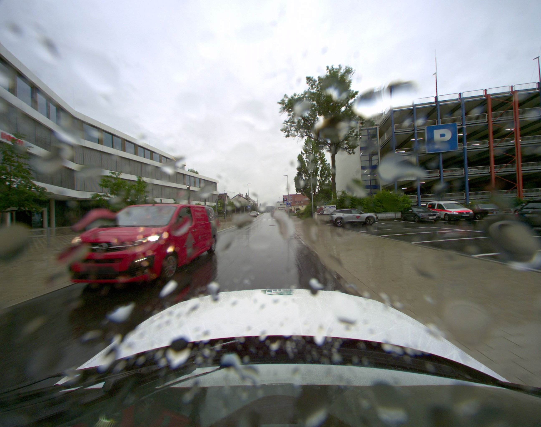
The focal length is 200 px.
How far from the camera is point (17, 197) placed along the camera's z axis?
13.0m

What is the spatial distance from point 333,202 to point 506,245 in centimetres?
1807

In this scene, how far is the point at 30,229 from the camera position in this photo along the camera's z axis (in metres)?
27.7

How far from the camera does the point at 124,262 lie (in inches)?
169

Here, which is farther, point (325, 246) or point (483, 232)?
point (483, 232)

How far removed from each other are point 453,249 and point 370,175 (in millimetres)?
26969

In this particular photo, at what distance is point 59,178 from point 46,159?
3.73 meters

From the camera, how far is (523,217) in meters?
9.52

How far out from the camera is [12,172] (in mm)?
13560

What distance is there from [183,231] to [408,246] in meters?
7.79

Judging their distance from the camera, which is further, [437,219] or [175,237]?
[437,219]

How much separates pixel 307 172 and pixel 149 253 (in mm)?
35186

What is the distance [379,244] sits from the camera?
832cm

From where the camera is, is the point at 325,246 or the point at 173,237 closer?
the point at 173,237

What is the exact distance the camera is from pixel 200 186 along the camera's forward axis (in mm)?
64463

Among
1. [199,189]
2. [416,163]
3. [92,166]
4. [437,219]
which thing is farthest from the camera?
[199,189]

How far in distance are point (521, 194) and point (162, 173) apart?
62.0 m

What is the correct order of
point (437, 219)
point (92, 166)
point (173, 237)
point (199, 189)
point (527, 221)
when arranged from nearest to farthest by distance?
point (173, 237), point (527, 221), point (437, 219), point (92, 166), point (199, 189)

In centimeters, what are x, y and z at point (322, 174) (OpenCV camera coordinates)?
(927, -725, 3897)

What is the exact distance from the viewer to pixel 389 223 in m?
22.6

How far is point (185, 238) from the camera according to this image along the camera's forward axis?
5.39 meters

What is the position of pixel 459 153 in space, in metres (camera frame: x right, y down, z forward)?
(23.33, -7.37, 25.54)

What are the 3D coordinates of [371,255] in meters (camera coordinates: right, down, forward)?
(3.13, 1.37, 6.51)
